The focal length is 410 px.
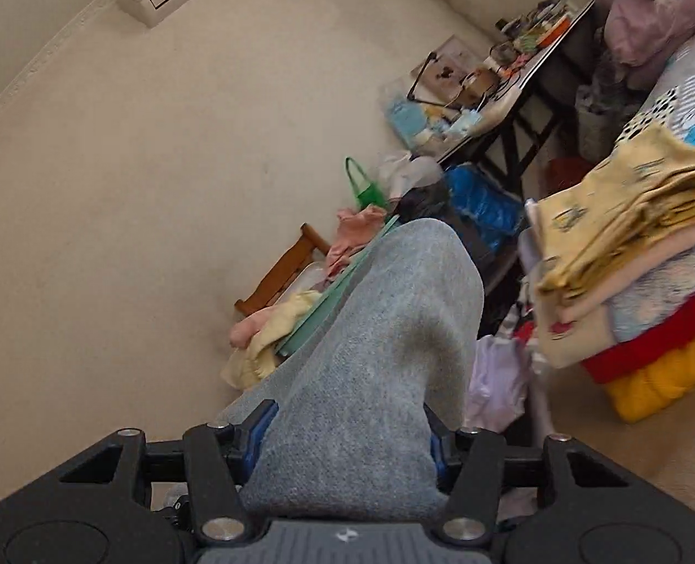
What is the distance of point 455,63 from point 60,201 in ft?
5.874

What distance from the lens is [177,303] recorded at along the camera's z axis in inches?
56.55

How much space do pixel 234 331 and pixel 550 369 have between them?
2.768 feet

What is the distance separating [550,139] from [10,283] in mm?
2518

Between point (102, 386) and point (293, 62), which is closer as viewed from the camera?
point (102, 386)

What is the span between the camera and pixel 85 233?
1.379 meters

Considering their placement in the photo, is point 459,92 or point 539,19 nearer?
point 539,19

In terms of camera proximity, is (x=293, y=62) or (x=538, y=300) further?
(x=293, y=62)

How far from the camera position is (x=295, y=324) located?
40.69 inches

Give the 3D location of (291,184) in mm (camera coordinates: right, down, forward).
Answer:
(-212, -372, 1531)

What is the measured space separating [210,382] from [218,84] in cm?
120.0

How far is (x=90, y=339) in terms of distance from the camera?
1.362m

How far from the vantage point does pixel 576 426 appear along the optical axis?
352 millimetres

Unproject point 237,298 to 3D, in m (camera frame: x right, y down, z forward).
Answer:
(-0.402, 0.056, 1.476)

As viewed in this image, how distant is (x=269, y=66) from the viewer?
60.88 inches

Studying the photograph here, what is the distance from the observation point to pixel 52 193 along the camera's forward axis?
135.1 cm

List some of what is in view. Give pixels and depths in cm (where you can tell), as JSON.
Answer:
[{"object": "counter", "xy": [514, 92], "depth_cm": 99.4}, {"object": "garment", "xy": [377, 361]}]

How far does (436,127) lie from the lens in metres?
1.408
